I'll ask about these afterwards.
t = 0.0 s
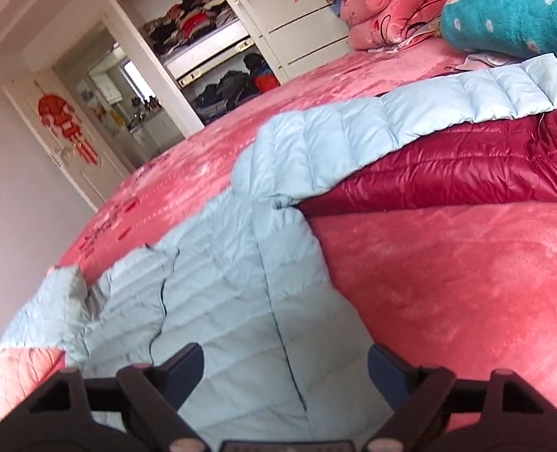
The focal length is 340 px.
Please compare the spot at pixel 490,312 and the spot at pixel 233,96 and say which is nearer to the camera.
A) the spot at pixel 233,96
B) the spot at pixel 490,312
B) the spot at pixel 490,312
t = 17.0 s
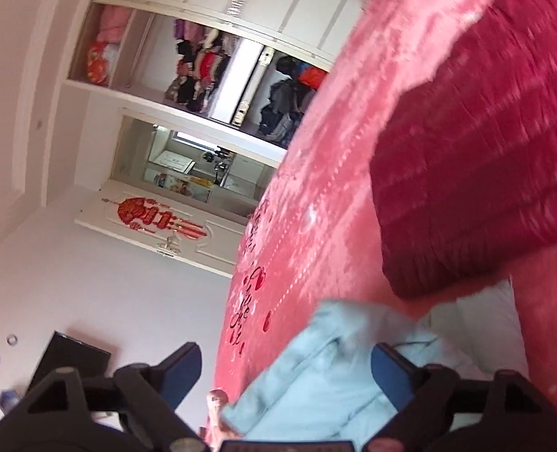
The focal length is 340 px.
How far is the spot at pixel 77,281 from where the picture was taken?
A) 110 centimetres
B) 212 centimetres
B) 212 centimetres
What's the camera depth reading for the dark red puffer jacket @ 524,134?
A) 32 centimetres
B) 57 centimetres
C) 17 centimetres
C) 17 centimetres
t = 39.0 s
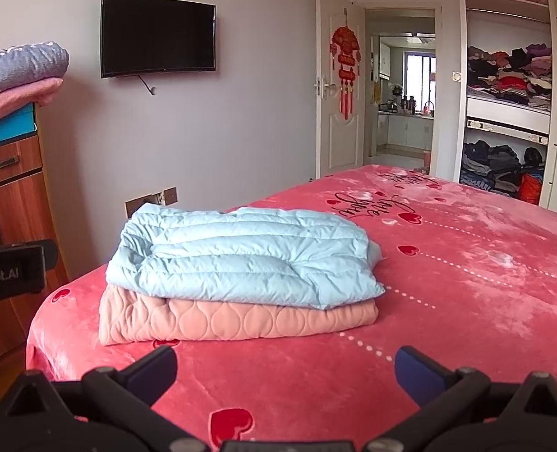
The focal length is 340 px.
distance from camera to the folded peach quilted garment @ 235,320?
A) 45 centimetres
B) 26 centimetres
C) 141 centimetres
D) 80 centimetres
A) 45 centimetres
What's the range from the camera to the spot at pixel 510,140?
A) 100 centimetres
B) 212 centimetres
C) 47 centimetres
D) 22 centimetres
B) 212 centimetres
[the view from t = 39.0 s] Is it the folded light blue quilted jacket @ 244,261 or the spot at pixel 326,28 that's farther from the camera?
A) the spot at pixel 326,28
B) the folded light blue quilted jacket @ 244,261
A) the spot at pixel 326,28
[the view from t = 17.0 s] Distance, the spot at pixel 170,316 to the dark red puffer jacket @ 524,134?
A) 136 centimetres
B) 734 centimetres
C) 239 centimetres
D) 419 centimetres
C) 239 centimetres
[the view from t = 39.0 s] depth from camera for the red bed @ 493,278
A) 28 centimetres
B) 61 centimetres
B) 61 centimetres
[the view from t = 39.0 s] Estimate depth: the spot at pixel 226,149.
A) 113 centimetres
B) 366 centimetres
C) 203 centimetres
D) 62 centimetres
C) 203 centimetres
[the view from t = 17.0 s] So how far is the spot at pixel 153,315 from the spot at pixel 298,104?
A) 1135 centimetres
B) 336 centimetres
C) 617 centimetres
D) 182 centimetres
D) 182 centimetres
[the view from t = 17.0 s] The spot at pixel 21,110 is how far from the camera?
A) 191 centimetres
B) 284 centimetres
A) 191 centimetres
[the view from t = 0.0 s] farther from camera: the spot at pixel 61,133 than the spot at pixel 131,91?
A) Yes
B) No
B) No
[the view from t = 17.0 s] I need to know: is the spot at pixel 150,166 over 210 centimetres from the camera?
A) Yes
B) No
A) Yes
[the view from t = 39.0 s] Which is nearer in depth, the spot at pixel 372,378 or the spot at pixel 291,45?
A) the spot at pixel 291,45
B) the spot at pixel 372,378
B) the spot at pixel 372,378
